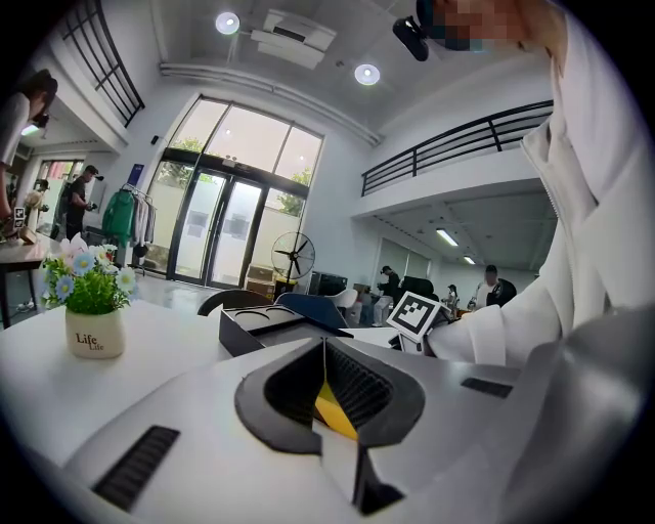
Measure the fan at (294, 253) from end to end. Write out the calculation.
True size ≈ 90.6 cm
Endpoints: (274, 267), (312, 242)
Size in pixels = sqrt((312 - 274)^2 + (267 - 242)^2) = 45 px
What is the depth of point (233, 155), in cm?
272.2
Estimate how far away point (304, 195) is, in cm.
348.1
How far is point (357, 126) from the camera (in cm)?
323.0
